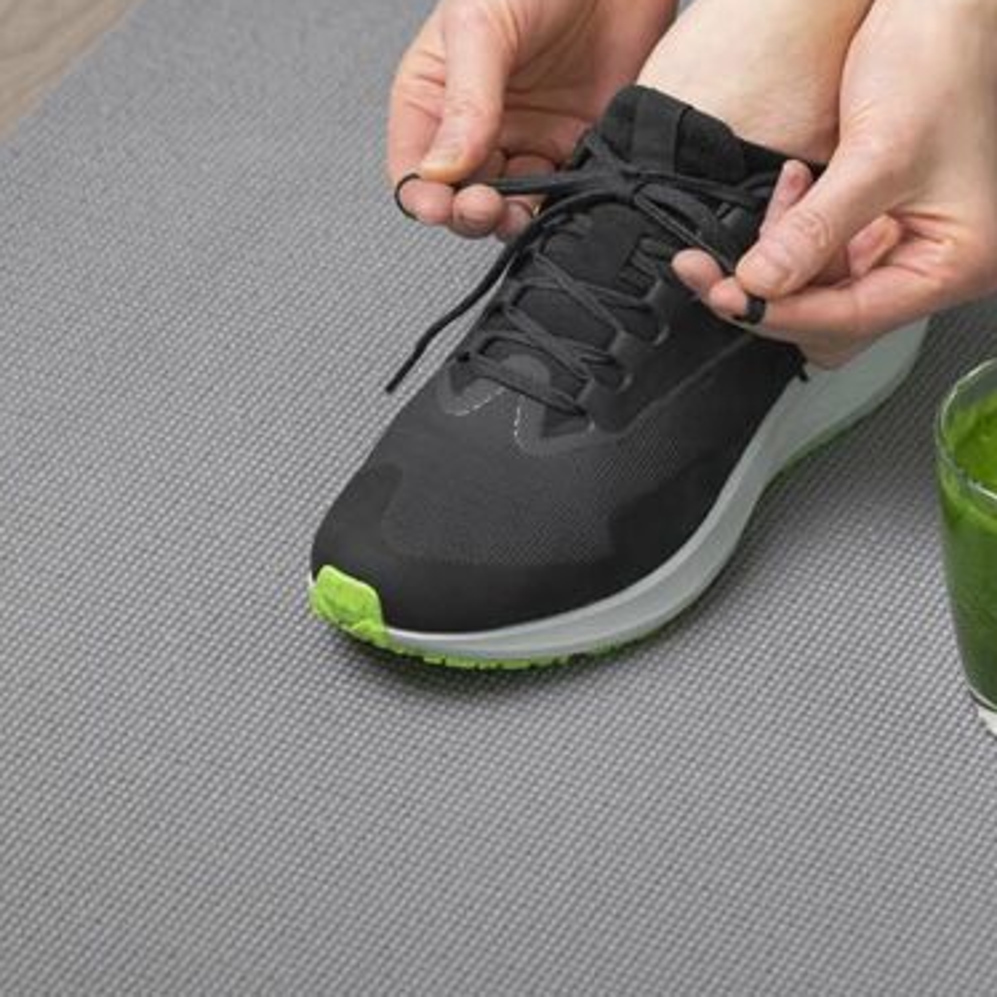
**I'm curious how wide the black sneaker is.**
0.4 ft

